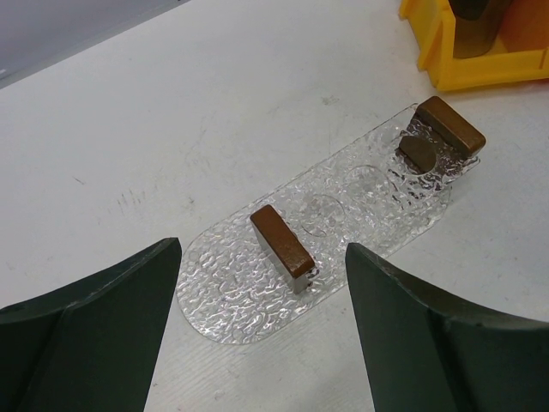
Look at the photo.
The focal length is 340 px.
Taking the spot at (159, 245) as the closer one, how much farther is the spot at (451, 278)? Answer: 6.8 in
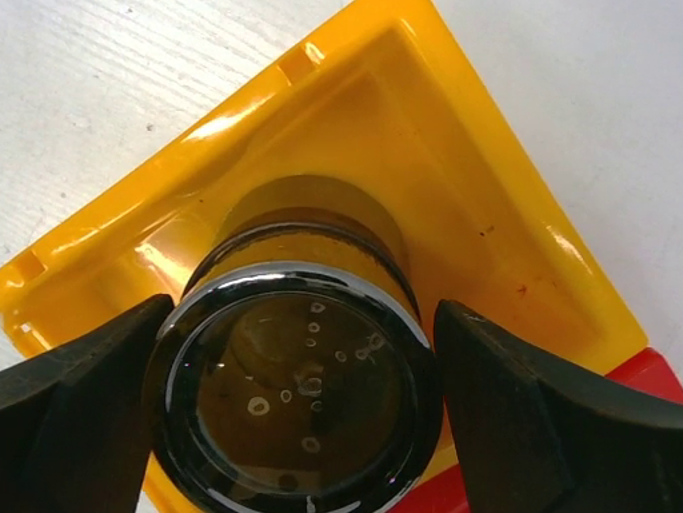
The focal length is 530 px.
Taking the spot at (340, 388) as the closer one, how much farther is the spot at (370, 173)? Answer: 3.7 in
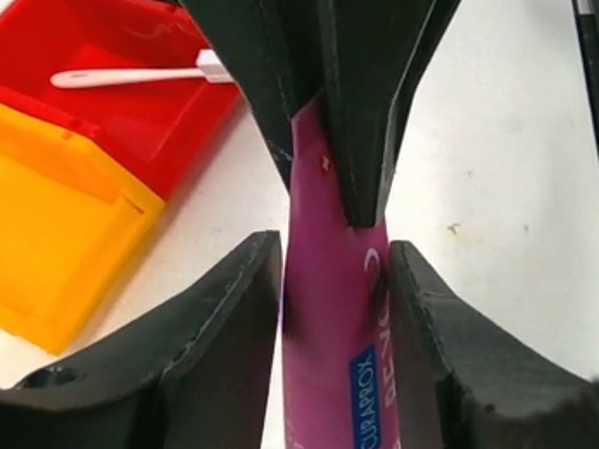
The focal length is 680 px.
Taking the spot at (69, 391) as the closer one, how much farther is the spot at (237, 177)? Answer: 17.3 in
